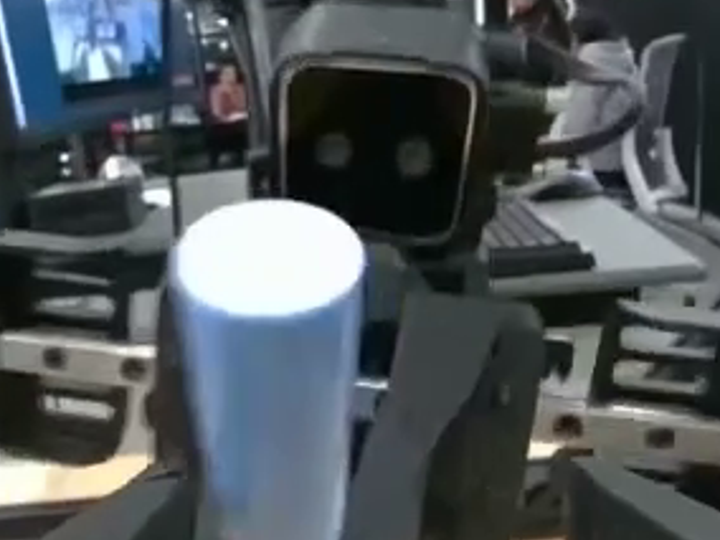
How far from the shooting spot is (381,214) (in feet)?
0.671

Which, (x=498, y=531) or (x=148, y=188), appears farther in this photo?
(x=148, y=188)

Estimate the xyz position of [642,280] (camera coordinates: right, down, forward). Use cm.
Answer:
(28.0, 1.2, 84.5)

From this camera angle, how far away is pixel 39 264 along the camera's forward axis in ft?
0.634

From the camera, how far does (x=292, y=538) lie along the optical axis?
11.0 cm

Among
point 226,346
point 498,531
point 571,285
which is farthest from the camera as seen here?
point 571,285

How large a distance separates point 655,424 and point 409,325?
6.5 cm

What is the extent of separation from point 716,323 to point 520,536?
1.157 feet

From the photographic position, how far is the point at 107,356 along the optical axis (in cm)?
19.9

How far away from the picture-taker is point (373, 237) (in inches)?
8.16

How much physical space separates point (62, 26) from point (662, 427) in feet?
2.976

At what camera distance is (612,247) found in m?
0.934

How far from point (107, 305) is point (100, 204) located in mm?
744

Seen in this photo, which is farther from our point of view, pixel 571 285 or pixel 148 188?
pixel 148 188

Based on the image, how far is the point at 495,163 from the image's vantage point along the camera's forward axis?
19.7 centimetres

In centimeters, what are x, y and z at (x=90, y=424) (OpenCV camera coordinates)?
(-7.0, 4.0, 20.5)

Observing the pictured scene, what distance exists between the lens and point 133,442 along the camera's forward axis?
21.2 cm

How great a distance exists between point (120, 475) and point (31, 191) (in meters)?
0.416

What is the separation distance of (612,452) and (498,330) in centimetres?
4.9

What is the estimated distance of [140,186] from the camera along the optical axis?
0.980 meters

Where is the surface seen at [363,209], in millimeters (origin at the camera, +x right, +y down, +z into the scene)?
(0, -15, 204)

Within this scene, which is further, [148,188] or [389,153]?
[148,188]

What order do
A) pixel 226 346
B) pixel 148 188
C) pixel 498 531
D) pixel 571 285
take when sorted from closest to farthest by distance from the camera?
pixel 226 346 → pixel 498 531 → pixel 571 285 → pixel 148 188
